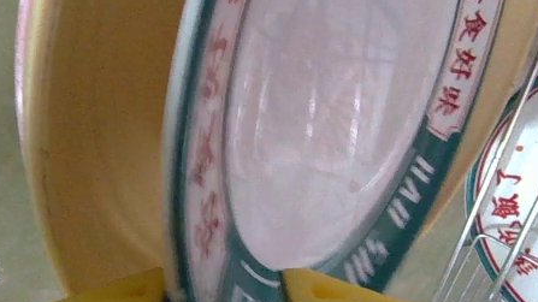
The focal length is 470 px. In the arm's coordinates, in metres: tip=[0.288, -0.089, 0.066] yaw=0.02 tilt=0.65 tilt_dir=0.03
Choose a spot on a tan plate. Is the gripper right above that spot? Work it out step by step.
Tan plate: at (522, 12)
Spot straight below the gripper: (116, 145)
Offset right in the image ~ 0.159 m
Offset up in the image ~ 0.019 m
Image right, in the arm's axes = (cos(yaw), sin(yaw)) = (cos(0.02), sin(0.02)) = (1.000, 0.020)
Image up, in the arm's axes = (-sin(yaw), cos(yaw)) = (-0.020, 1.000)
Move = offset right * image right + offset up * image up = 0.159 * (1.000, 0.020) + 0.019 * (-0.020, 1.000) = (0.159, 0.022) m
Goal = tip + move = (0.288, -0.089) + (0.159, 0.022) = (0.447, -0.067) m
Distance to move = sqrt(0.159**2 + 0.022**2) = 0.161 m
Lined up (within 0.02 m)? 0.161 >= 0.02, so no
